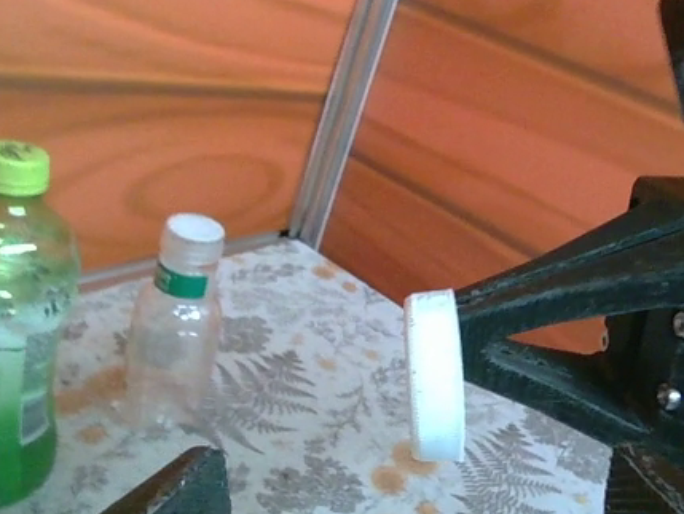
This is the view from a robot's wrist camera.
the white cap located at (429,312) length = 39 millimeters
width of the small bottle located at (177,312) = 59 millimeters
the white cap located at (429,312) distance from viewpoint = 146 millimeters
the white cap located at (429,312) est. width = 12 millimeters
proximity winner the small bottle located at (177,312) vs the green bottle located at (3,264) = the green bottle
